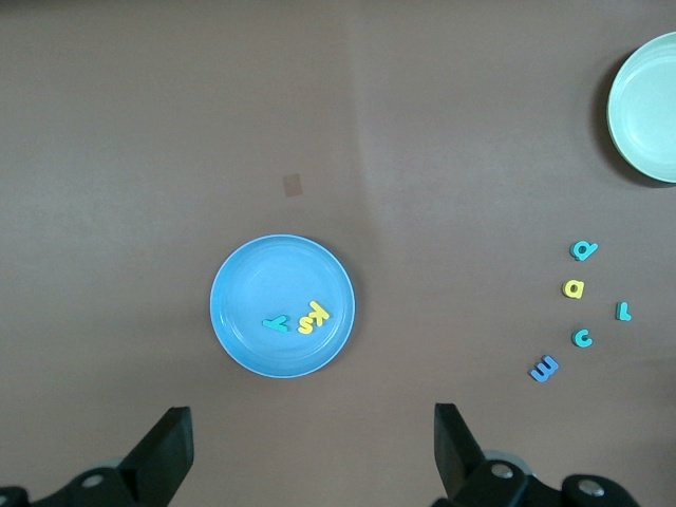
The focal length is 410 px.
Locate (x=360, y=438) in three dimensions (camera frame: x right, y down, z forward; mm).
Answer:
(28, 262, 591)

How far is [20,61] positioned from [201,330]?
17.56 inches

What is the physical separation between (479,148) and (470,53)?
129 millimetres

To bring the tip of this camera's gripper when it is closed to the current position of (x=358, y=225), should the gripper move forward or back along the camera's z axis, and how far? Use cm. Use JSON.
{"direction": "forward", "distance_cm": 40.8}

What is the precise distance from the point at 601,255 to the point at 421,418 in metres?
0.344

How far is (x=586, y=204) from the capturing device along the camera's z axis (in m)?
0.567

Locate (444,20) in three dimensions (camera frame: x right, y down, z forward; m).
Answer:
(0.140, -0.323, 0.553)

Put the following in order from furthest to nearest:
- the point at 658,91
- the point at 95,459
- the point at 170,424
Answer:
the point at 95,459
the point at 658,91
the point at 170,424

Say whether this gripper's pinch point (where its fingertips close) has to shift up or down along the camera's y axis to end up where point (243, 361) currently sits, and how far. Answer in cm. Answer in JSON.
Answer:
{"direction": "down", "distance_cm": 8.2}

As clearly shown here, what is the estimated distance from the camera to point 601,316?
576mm

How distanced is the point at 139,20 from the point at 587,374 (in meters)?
0.800

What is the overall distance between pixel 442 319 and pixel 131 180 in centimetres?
47.9

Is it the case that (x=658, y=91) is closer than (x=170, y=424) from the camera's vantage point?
No

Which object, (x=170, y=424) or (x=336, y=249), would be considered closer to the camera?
(x=170, y=424)

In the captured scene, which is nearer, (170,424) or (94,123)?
(170,424)

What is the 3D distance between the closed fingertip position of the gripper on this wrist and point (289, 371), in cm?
41.9

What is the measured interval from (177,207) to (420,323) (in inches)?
14.94

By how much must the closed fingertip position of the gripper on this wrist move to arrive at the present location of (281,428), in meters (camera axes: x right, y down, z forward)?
(-0.076, 0.184, 0.427)

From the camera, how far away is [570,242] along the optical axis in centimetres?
57.1

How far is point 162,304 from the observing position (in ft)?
1.909

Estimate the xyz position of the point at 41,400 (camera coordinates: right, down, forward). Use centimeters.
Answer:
(-43.7, 20.8, 59.2)

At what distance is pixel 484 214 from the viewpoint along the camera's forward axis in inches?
22.44

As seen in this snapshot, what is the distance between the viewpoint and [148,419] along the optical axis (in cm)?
59.2

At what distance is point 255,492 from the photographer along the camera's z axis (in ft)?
1.959

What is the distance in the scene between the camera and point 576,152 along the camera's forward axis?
1.848 feet

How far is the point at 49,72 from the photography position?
0.562 m

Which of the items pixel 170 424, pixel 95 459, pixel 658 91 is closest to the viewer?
pixel 170 424
